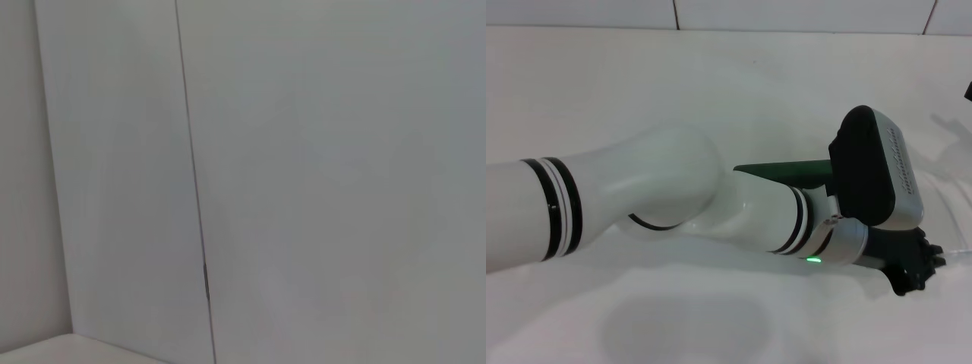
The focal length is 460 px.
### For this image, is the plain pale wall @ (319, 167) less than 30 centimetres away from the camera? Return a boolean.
False

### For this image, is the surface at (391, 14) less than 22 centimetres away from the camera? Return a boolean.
False

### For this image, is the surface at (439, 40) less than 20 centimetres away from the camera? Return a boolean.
False

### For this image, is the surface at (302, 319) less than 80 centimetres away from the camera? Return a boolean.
True

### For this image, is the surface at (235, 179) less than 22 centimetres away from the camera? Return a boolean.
False

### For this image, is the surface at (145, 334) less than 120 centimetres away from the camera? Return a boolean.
True

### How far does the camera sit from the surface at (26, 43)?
82.6 centimetres.

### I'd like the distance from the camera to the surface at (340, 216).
41.0 centimetres.

